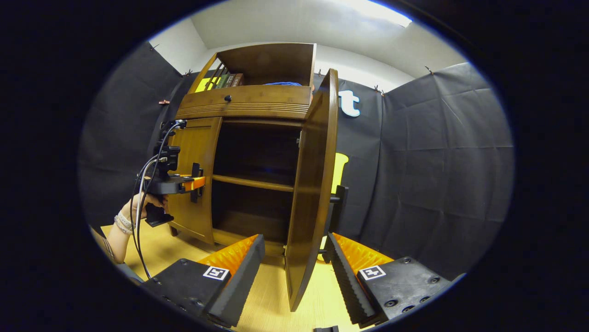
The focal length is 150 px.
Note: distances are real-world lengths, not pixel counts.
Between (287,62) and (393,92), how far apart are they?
0.915m

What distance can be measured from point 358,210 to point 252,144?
3.060 feet

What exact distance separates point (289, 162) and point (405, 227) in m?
0.846

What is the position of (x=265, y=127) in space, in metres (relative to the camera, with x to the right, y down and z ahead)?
(-0.108, -0.173, 0.504)

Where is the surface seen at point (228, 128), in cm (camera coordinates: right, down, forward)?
(-27.7, -19.2, 54.2)

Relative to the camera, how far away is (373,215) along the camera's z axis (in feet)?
3.143

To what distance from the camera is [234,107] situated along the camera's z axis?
441 millimetres

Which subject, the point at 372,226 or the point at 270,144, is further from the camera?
the point at 372,226

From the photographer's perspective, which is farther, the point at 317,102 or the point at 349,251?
the point at 317,102

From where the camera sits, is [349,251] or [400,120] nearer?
[349,251]

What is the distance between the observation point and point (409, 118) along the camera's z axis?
2.436 feet

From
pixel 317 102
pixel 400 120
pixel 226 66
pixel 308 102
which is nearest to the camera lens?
pixel 317 102

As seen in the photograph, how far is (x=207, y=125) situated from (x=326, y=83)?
1.496 ft

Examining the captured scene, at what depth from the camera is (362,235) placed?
1004 mm

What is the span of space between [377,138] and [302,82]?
28.71 inches

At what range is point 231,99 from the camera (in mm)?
444

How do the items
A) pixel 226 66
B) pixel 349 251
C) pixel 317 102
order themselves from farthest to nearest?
1. pixel 226 66
2. pixel 317 102
3. pixel 349 251

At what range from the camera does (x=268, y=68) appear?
743 mm

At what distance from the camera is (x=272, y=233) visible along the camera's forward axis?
2.106 feet

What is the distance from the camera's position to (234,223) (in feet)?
2.204

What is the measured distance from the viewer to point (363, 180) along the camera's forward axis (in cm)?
102.2

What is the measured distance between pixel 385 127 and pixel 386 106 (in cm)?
23.8

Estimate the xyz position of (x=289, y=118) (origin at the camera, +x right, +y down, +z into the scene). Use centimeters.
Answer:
(-2.0, -18.0, 43.4)
